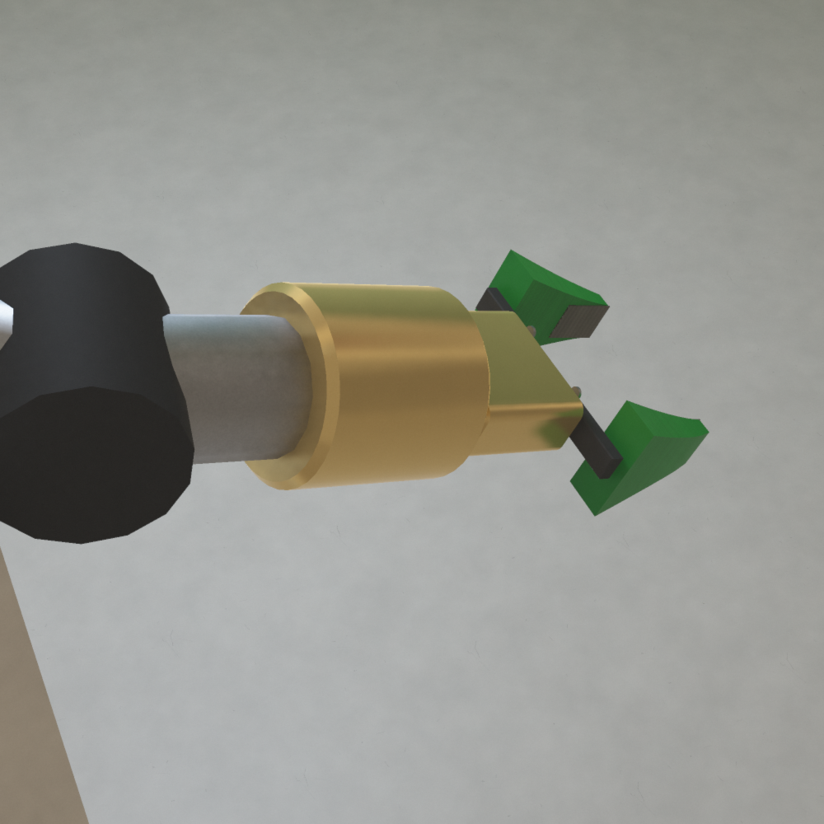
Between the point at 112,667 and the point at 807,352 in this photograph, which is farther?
the point at 807,352

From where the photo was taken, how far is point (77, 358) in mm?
407

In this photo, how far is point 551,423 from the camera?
0.532m

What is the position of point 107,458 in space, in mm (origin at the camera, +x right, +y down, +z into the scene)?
(-88, 13, 418)

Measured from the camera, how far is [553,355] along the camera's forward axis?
1793mm

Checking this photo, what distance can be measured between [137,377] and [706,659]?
3.733ft

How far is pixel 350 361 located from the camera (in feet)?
1.523

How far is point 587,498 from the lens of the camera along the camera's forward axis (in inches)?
21.75

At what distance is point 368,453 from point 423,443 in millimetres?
22

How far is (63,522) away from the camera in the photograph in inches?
16.96

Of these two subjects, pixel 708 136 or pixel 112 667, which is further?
pixel 708 136

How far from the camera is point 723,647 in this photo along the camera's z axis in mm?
1464

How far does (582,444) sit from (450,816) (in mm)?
864

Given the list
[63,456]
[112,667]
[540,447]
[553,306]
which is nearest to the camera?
[63,456]

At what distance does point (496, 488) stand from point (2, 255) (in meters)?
0.787

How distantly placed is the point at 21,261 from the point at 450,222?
158.1cm

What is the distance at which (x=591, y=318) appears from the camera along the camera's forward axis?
61.1cm

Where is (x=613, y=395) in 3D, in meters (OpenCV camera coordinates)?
(0.241, -0.019, 1.738)

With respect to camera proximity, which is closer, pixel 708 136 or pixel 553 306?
pixel 553 306

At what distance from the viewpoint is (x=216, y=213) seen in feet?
6.647

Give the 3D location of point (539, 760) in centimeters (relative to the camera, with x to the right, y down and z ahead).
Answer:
(12.0, 32.9, 137.2)

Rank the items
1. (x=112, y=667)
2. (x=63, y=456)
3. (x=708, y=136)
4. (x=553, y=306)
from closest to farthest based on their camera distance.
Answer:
(x=63, y=456)
(x=553, y=306)
(x=112, y=667)
(x=708, y=136)

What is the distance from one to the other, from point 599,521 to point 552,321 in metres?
1.015
